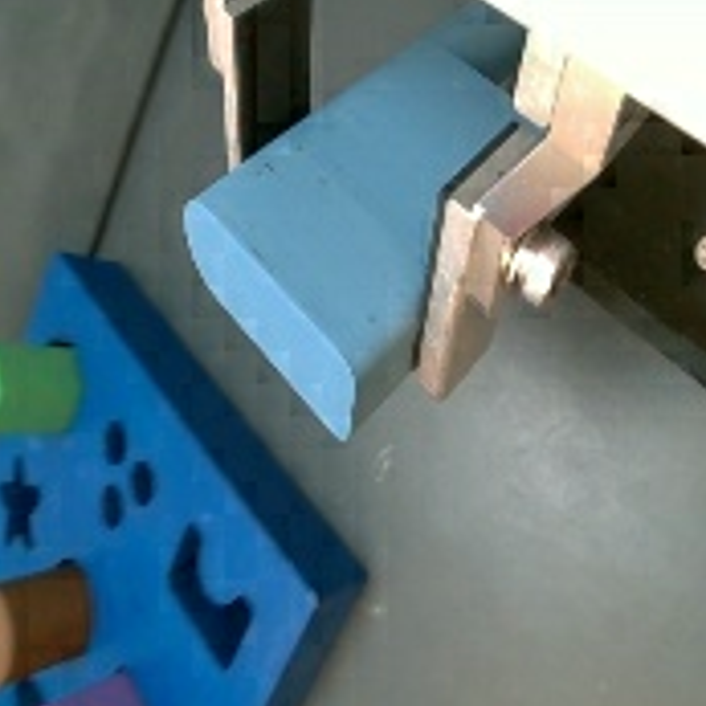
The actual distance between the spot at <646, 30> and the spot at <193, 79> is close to 0.354 meters.
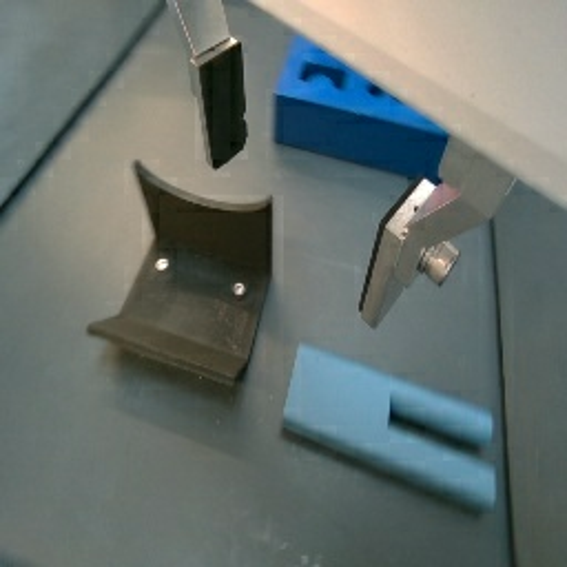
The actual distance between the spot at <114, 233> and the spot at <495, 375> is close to 0.368 meters.
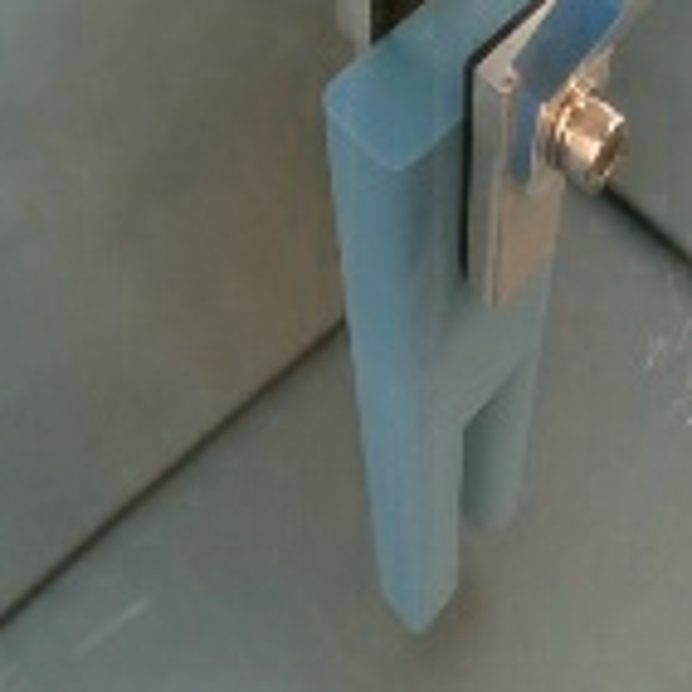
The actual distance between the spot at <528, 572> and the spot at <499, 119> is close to 0.203 meters.
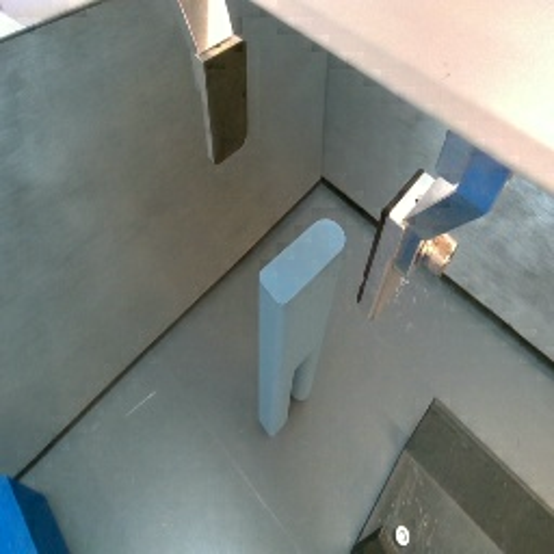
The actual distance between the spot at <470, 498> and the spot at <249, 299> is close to 0.223 meters.
